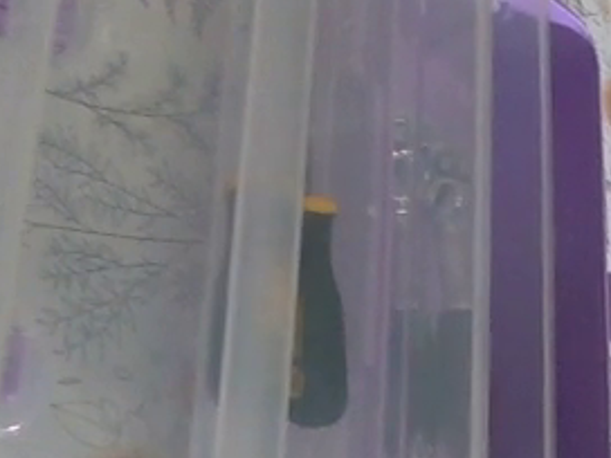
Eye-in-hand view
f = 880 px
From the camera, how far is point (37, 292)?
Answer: About 10.7 in from the camera.
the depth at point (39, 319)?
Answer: It's about 10.7 in away.
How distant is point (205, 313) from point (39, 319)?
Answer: It's about 2.6 in.
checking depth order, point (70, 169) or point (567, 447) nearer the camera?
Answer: point (70, 169)
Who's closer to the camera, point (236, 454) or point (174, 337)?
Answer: Point (236, 454) is closest.
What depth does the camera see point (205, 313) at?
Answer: 12.4 in.
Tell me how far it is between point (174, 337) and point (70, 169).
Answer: I'd say 2.7 in.
